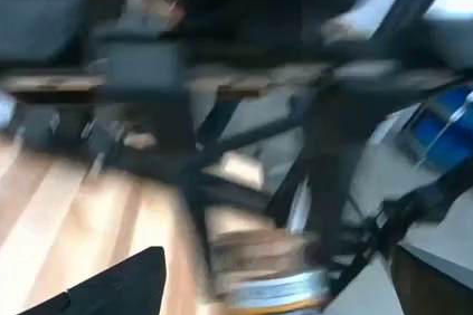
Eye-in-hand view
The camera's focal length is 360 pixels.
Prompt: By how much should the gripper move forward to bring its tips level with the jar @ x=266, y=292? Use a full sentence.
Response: Along where the gripper points, the separation between its tips and the jar @ x=266, y=292 is 0.4 in.

